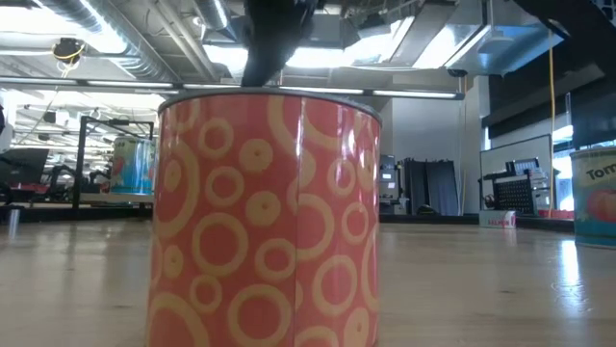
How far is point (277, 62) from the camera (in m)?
0.286
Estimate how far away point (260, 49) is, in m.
0.282
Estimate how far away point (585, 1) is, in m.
0.339
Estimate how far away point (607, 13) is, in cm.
33.8
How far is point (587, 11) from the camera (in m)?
0.345
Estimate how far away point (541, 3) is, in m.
0.368
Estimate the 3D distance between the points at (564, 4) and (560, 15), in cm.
1.5
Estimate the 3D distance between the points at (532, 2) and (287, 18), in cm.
31.3
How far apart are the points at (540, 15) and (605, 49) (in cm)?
8.0
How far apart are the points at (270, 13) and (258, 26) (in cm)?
1.6
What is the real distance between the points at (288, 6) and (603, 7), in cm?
34.4
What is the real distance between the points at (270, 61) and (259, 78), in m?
0.019
